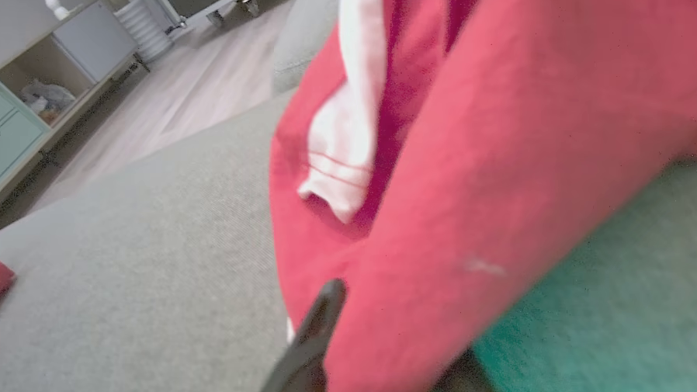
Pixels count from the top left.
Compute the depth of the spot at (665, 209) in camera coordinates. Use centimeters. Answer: I'd estimate 9.7 centimeters.
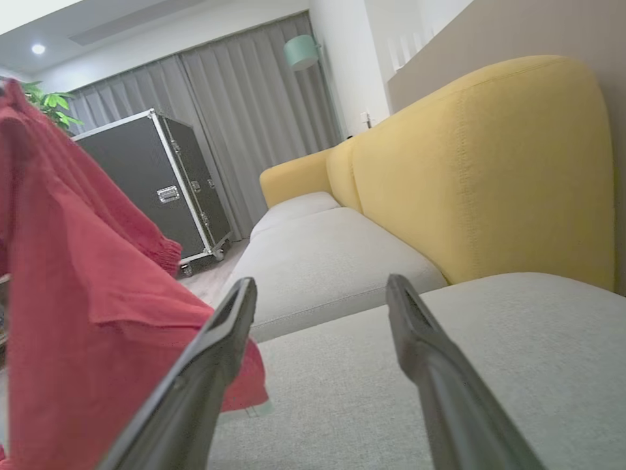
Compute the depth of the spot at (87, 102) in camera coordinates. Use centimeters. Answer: I'd estimate 340.0 centimeters.
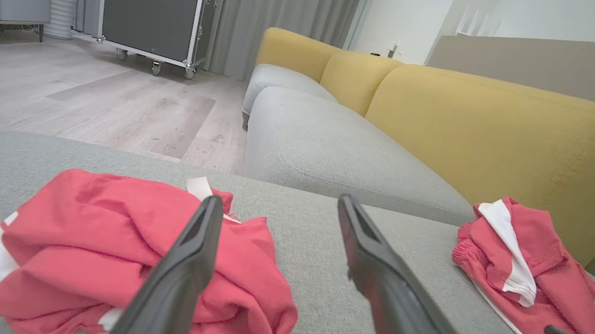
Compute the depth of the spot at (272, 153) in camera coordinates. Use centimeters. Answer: I'd estimate 71.9 centimeters.
